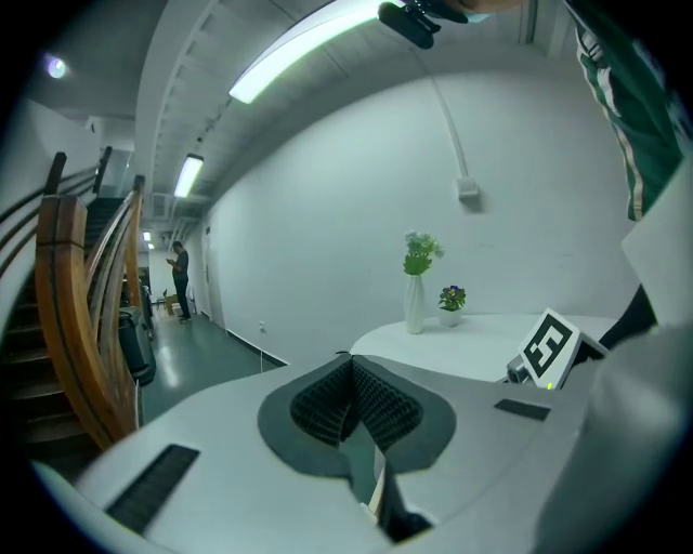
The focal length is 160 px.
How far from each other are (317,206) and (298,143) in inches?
26.48

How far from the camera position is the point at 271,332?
57.66 inches

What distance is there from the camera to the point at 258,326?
62.43 inches

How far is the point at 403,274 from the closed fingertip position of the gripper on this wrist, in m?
0.76

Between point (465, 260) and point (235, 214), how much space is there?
2.30m

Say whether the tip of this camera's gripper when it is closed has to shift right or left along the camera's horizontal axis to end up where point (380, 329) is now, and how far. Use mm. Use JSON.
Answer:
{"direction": "right", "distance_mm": 116}

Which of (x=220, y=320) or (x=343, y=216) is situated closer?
(x=343, y=216)

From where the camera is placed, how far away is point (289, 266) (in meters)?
1.24

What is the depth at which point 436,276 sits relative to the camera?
0.73 meters

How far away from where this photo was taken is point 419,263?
518mm

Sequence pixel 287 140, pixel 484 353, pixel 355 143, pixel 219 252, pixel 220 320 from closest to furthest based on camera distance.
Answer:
pixel 484 353
pixel 355 143
pixel 287 140
pixel 219 252
pixel 220 320

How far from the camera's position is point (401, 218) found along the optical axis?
0.80m

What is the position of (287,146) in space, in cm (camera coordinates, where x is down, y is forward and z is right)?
(-114.0, 120.3, -54.9)

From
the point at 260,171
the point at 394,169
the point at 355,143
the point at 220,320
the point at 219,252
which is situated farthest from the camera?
the point at 220,320

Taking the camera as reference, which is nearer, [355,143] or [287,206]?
[355,143]

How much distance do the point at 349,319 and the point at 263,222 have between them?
3.871 feet

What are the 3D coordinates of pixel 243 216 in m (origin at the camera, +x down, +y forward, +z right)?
(-0.644, 1.618, -1.196)

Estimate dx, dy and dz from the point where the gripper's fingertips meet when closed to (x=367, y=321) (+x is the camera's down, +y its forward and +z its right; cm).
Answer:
(23.0, 82.5, 10.2)

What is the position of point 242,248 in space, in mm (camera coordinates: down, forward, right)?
(-287, 1655, -1206)

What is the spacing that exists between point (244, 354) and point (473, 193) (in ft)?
8.10

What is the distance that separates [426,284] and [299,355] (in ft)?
3.77

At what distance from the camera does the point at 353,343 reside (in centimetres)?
99.3

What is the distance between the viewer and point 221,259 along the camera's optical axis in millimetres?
2035

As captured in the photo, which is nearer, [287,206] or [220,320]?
[287,206]

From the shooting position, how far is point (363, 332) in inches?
37.53

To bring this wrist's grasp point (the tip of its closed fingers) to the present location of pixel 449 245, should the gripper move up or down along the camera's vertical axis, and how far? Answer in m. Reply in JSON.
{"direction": "up", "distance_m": 0.186}

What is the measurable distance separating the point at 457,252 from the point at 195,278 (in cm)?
484.8
